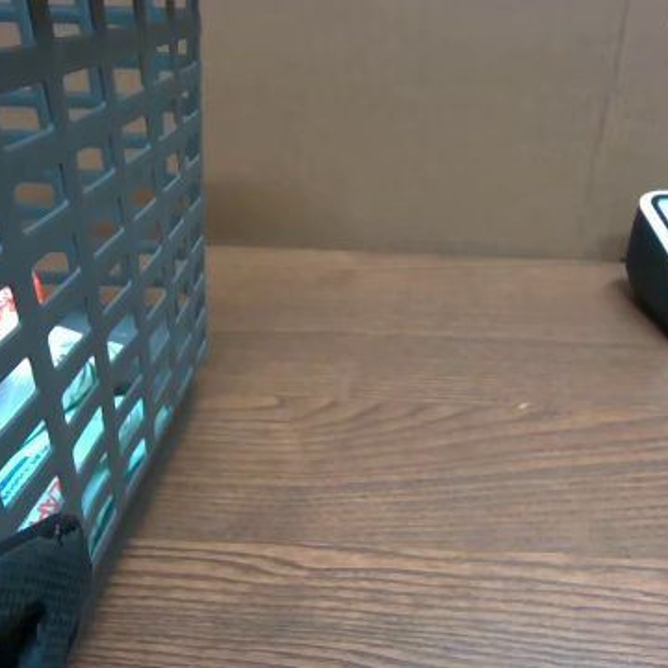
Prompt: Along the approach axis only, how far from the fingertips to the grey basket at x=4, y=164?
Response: 8.5 centimetres

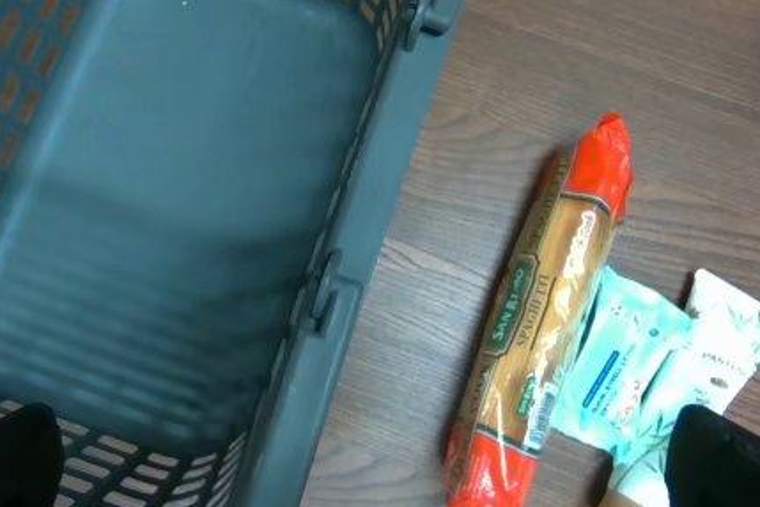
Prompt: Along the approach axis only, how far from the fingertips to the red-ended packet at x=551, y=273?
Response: 28.5 centimetres

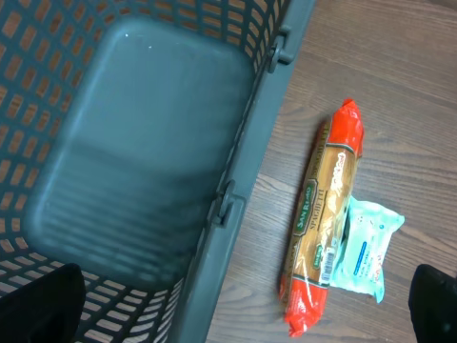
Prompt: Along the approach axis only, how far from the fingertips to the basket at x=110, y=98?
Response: 37.1 centimetres

